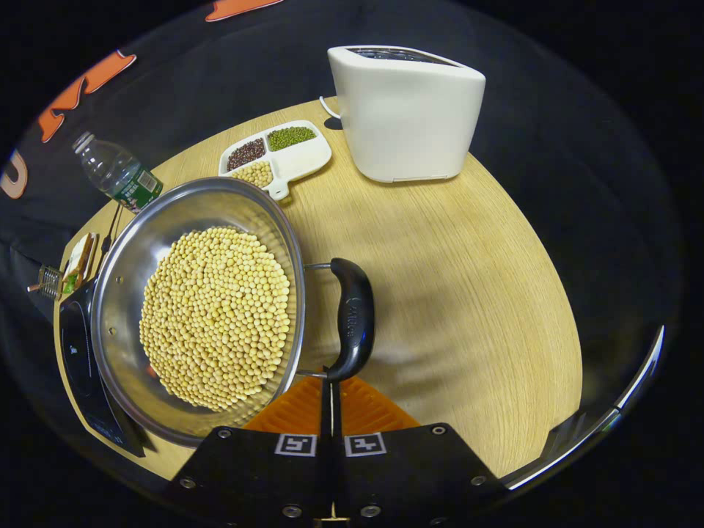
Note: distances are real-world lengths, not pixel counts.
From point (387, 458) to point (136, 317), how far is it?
1.005 feet

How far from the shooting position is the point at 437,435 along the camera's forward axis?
0.193 feet

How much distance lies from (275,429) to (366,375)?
10.3 cm

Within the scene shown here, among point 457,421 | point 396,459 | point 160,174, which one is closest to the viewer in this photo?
point 396,459

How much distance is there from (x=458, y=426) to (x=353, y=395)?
0.112m

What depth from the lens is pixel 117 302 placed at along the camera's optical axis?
0.184 m

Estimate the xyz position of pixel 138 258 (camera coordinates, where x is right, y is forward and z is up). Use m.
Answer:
(-0.255, 0.207, 0.016)

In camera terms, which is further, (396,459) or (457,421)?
(457,421)

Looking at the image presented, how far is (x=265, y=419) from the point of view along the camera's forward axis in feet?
0.252

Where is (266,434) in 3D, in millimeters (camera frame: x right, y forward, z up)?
(-27, 58, -65)

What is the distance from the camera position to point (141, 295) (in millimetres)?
207

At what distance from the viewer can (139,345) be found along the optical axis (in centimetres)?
18.1

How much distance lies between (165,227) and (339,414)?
28.0 cm

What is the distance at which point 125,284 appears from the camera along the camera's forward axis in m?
0.195

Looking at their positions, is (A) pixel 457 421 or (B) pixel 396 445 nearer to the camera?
(B) pixel 396 445

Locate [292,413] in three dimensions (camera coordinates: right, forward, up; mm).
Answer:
(-24, 84, -74)

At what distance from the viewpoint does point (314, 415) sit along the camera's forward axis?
8.5 centimetres

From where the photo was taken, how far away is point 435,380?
0.505 feet

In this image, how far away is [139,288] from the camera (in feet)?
0.682

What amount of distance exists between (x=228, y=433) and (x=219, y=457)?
0.049ft

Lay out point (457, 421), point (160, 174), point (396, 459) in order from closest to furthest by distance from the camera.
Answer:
point (396, 459) → point (457, 421) → point (160, 174)

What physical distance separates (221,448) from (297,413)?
4.5cm

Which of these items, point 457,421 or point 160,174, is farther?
point 160,174
